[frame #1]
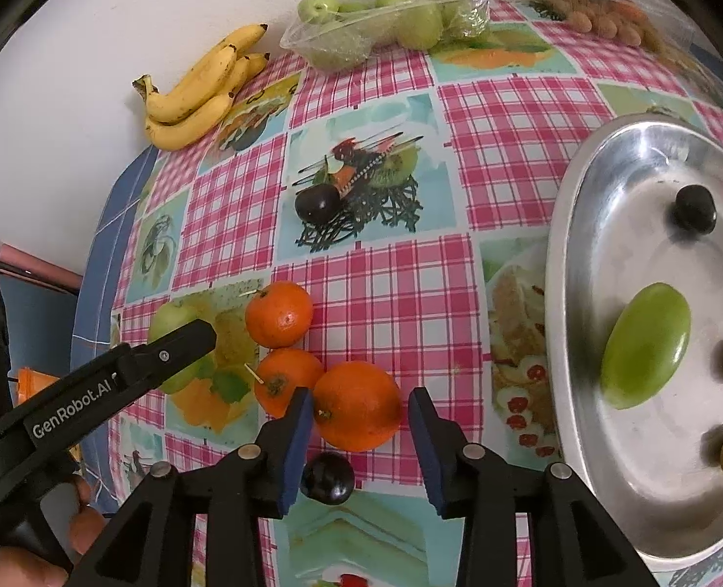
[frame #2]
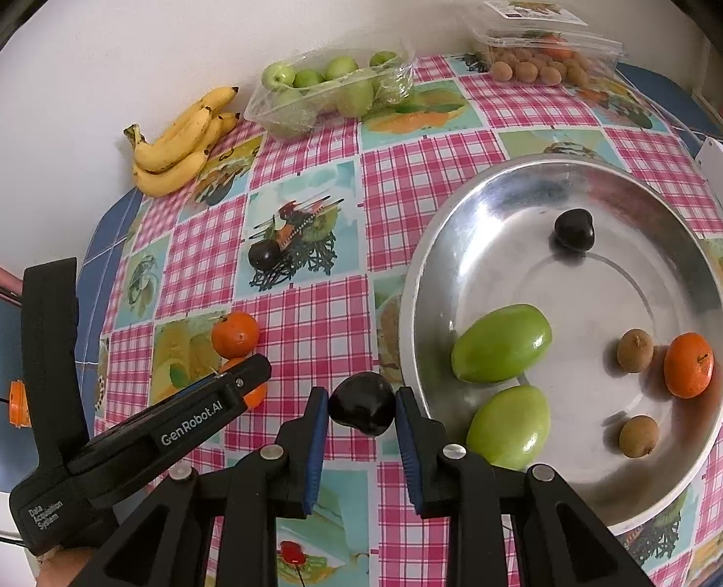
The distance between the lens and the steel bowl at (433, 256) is 0.163 m.
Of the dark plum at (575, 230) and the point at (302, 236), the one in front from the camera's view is the dark plum at (575, 230).
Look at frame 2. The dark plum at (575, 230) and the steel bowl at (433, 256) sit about 0.096 m from each other.
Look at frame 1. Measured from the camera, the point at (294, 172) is 0.202 m away.
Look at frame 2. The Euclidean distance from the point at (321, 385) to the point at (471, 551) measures 0.155 m.
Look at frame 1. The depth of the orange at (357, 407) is 0.109 m.
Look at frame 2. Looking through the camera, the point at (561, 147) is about 0.191 m away.
